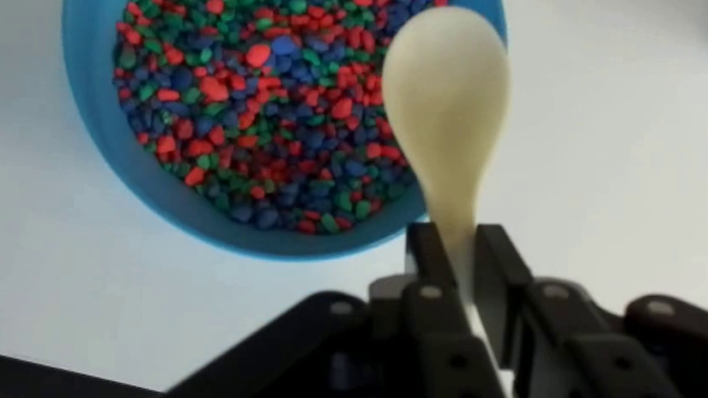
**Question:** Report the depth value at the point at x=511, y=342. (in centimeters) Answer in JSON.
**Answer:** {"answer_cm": 13.9}

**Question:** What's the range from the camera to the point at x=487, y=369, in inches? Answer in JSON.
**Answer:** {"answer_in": 3.8}

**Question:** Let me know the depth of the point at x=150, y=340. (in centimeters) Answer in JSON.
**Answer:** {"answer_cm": 30.1}

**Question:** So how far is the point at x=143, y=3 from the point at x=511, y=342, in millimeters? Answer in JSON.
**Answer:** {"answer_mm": 209}

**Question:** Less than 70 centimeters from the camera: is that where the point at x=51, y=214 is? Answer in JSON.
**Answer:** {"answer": true}

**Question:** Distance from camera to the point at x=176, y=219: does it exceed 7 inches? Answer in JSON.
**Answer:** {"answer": true}

